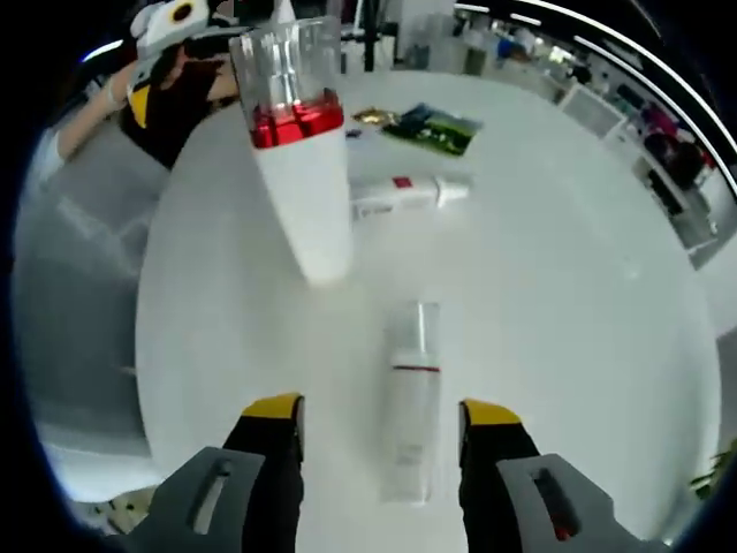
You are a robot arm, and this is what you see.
Relative to the camera, pixel x=280, y=343 sits at a depth of 15.6 cm.
Seen from the camera, pixel x=279, y=209 lies at a depth of 10.5 cm.
From pixel x=279, y=209 to pixel x=249, y=336 it is 10.2 cm.
Measured from the camera, pixel x=446, y=277 is 18.5 cm away.
Looking through the camera, pixel x=249, y=336 is about 15.6 cm away.
